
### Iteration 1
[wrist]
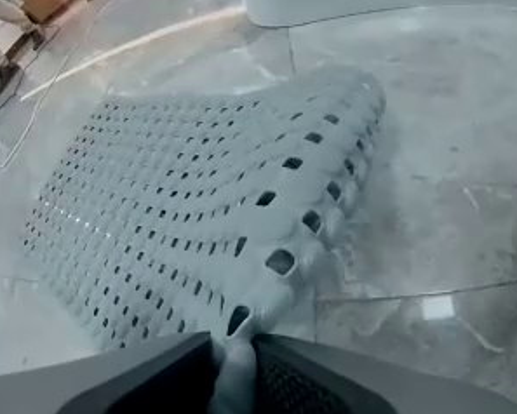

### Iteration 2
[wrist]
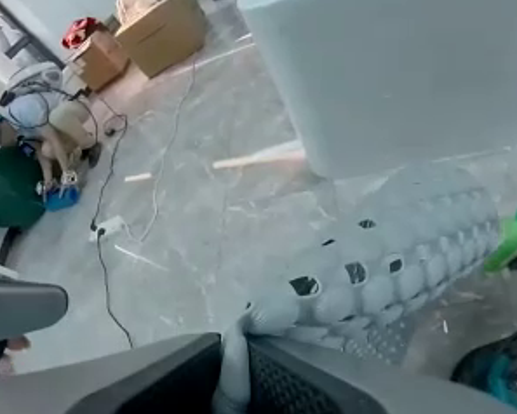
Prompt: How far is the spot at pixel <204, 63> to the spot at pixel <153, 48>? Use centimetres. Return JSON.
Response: {"answer_cm": 51.4}

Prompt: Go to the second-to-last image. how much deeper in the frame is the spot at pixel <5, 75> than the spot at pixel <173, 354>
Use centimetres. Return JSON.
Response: {"answer_cm": 97.7}

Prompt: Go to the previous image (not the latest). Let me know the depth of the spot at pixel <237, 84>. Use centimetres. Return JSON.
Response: {"answer_cm": 36.4}

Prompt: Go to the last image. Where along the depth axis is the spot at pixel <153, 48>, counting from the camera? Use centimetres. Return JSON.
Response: {"answer_cm": 178.6}

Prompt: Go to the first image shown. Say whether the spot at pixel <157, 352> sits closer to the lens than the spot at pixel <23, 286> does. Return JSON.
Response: {"answer": true}

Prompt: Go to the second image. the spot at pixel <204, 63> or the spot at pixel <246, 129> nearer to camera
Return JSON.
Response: {"answer": "spot at pixel <246, 129>"}

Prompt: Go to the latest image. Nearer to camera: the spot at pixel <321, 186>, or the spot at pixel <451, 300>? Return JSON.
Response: {"answer": "spot at pixel <451, 300>"}

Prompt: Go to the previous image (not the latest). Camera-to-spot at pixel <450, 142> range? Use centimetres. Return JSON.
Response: {"answer_cm": 23.9}

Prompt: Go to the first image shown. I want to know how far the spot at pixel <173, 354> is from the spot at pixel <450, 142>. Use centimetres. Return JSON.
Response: {"answer_cm": 30.1}

